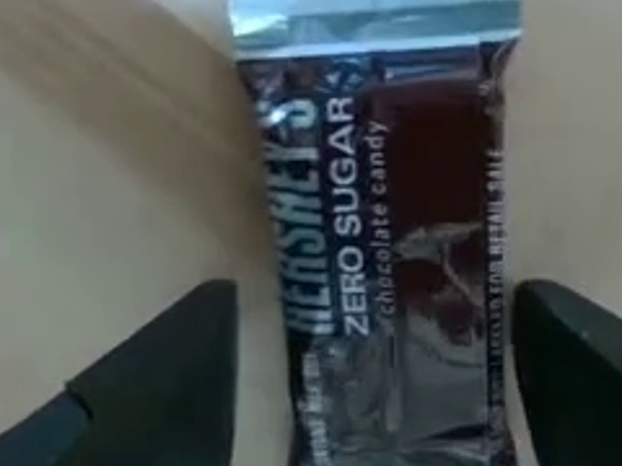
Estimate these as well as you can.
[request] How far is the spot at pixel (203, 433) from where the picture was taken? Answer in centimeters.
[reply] 8.6
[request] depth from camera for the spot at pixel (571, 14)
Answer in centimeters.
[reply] 9.5
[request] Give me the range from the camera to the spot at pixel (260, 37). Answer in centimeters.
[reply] 9.2
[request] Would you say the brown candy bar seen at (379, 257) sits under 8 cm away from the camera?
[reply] no
